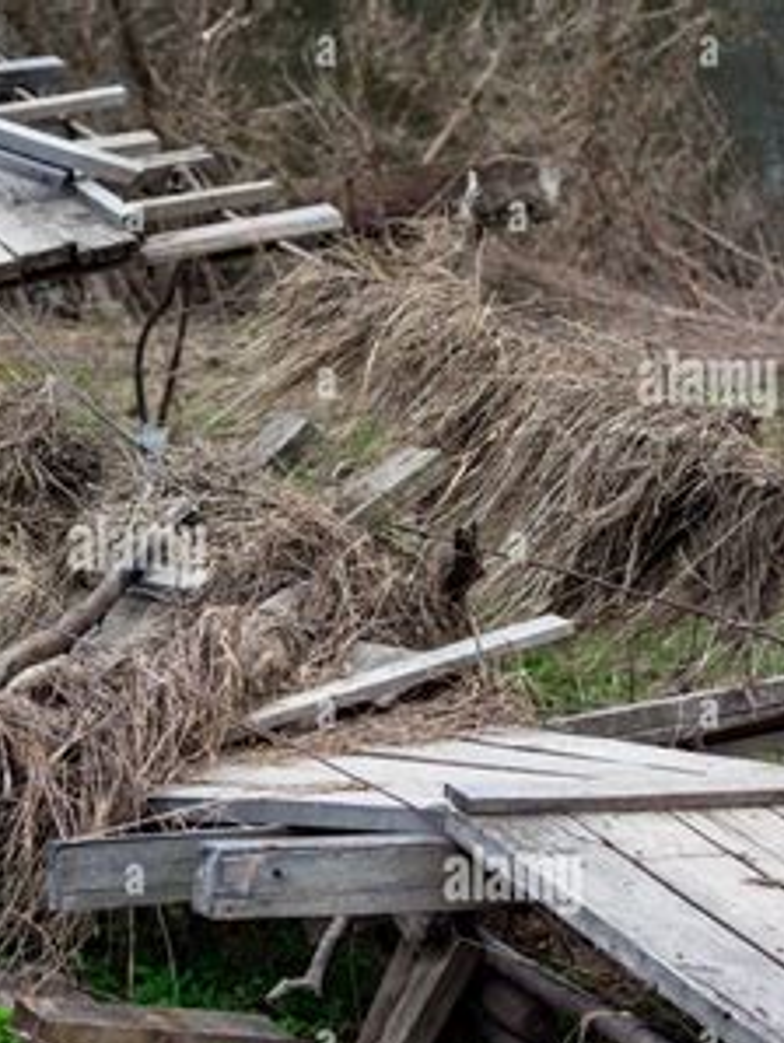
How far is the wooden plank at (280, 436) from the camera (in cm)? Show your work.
Edge pixels: (305, 414), (258, 467)
True size ≈ 24.6 cm
Size in the image = √((305 - 258)² + (467 - 414)²) = 71 px
Focal length ≈ 3170 px
Depth = focal length · true size / size in the image = 3170 · 24.6 / 71 = 1098.3 cm
